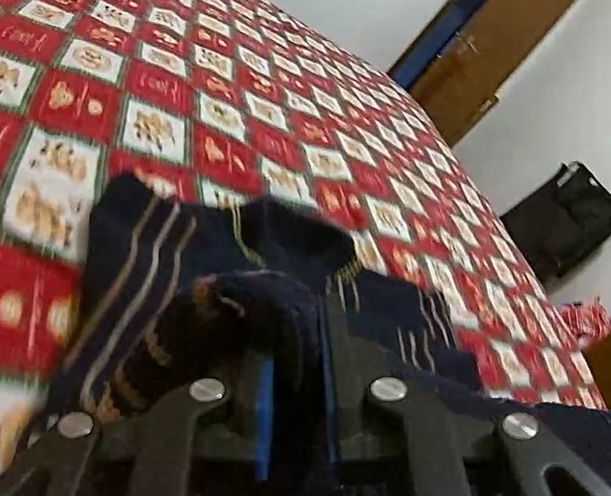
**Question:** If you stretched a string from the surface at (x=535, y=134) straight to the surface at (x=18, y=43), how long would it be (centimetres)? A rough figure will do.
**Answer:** ~294 cm

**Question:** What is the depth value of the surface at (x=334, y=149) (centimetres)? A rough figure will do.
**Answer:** 70 cm.

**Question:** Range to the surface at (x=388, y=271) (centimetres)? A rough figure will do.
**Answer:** I'd estimate 56 cm.

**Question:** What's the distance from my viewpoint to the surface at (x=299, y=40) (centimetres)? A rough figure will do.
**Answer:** Roughly 113 cm from the viewpoint.

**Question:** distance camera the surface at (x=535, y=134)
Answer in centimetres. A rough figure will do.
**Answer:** It's roughly 254 cm from the lens.

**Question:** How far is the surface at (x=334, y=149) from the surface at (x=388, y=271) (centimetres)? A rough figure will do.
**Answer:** It's about 25 cm.

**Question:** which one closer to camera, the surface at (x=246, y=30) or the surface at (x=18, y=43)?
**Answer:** I'd say the surface at (x=18, y=43).

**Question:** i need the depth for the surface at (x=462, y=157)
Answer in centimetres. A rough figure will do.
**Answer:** Looks like 299 cm.

